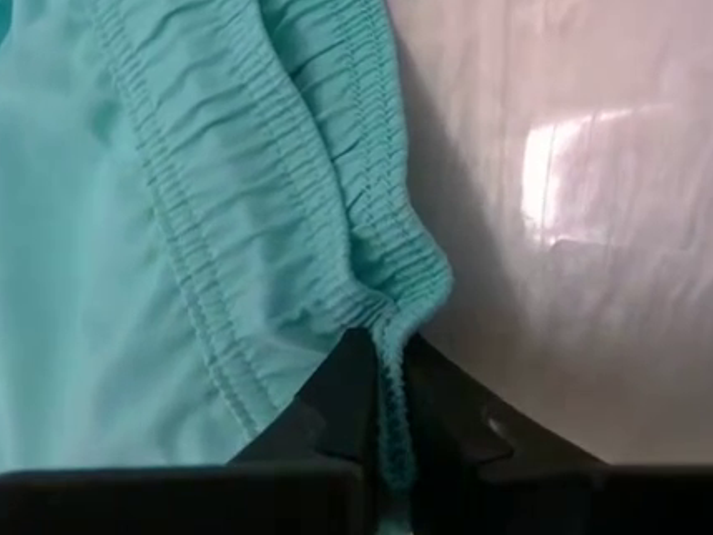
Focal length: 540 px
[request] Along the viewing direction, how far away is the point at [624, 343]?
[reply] Looks like 0.108 meters.
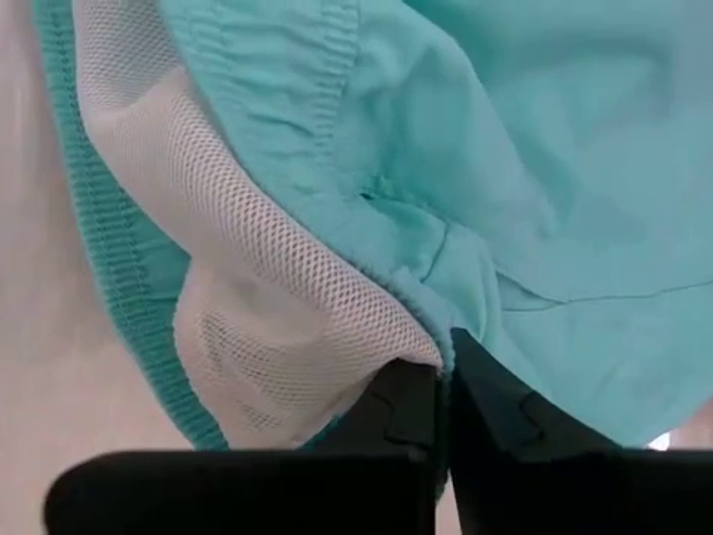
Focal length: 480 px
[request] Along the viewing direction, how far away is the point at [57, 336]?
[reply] Looks like 0.139 meters.
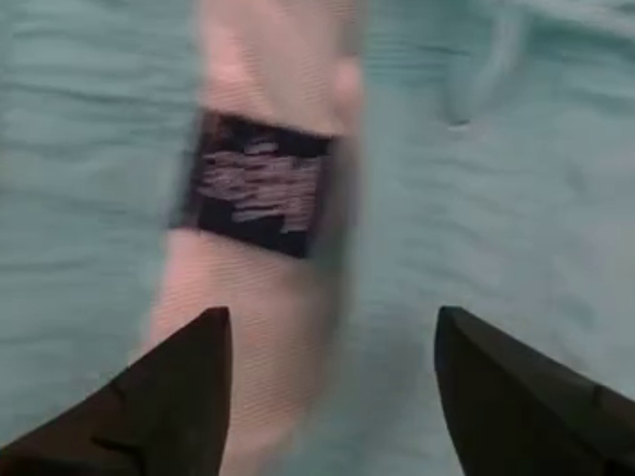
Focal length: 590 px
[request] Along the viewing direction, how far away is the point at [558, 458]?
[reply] Looks like 0.074 meters.
